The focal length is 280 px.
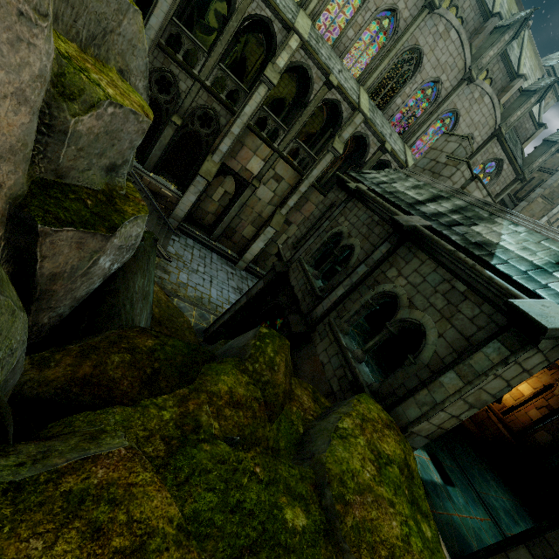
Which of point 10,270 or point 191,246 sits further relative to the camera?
point 191,246

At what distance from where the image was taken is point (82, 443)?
6.50ft

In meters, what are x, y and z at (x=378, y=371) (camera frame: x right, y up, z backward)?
(3.72, -3.46, -10.49)

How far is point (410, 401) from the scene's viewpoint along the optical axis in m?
5.39

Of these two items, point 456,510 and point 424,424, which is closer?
point 424,424

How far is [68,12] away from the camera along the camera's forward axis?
11.0 ft

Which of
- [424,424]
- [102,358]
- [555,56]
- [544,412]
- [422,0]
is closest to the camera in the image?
[102,358]

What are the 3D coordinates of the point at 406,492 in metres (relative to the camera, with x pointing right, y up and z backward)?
(1.95, -3.27, -4.30)

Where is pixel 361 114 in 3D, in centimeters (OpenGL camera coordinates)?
(546, 1101, -1869)

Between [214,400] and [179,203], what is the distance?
58.4 feet

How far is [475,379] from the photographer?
4.73 m

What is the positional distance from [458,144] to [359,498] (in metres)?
11.4

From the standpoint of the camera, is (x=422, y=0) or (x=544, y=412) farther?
(x=422, y=0)

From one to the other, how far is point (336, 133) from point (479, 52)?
43.2 feet

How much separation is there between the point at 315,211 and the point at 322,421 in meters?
9.85

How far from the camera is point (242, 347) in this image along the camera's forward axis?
4.81m

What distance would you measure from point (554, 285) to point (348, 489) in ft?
16.6

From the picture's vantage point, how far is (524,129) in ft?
91.0

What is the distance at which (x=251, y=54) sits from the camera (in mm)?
31219

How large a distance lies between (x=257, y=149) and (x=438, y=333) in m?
17.2

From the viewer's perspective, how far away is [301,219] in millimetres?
22391

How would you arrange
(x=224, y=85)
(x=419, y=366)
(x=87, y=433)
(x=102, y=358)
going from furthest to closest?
(x=224, y=85)
(x=419, y=366)
(x=102, y=358)
(x=87, y=433)

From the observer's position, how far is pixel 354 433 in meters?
4.27
